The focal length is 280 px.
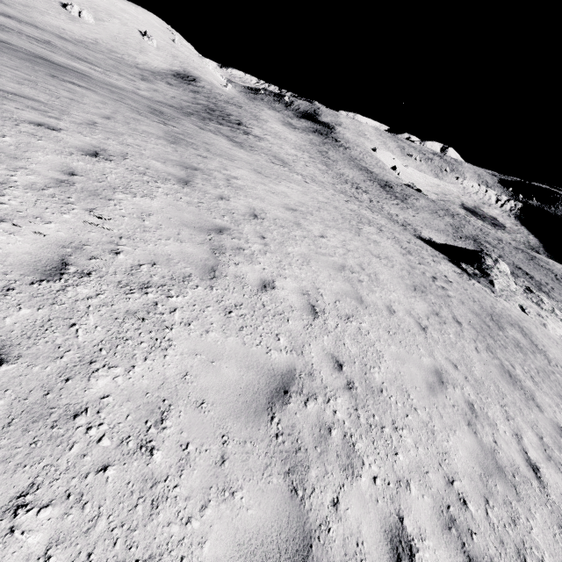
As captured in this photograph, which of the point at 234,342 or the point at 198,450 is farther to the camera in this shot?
the point at 234,342

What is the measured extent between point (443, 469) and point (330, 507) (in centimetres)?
219

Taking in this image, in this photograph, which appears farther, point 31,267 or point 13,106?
point 13,106

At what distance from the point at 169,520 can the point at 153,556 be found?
8.3 inches

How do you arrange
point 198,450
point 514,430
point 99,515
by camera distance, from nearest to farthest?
point 99,515 < point 198,450 < point 514,430

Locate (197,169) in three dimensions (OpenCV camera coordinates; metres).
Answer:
(-2.82, -3.74, 9.46)

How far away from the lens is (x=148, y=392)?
2.80m

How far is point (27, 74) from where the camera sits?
29.7 ft

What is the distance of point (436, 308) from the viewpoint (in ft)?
34.2

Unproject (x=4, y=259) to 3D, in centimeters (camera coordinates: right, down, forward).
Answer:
(-312, -24, 318)

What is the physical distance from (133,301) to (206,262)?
175 centimetres

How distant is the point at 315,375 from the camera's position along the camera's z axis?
4.22 meters

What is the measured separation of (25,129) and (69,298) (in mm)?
4676

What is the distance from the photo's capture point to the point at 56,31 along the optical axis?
6706 cm

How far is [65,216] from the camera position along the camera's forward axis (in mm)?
4230

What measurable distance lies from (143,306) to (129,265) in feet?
2.76

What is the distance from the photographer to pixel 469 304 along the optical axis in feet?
45.7

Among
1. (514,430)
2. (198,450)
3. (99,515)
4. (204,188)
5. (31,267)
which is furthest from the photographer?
(204,188)

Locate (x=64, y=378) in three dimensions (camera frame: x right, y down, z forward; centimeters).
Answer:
(-195, 87, 253)

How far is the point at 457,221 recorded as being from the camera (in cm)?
5962

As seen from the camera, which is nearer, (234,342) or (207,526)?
(207,526)

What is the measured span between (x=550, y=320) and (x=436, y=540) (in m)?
28.0

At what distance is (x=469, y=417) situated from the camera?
5414 mm
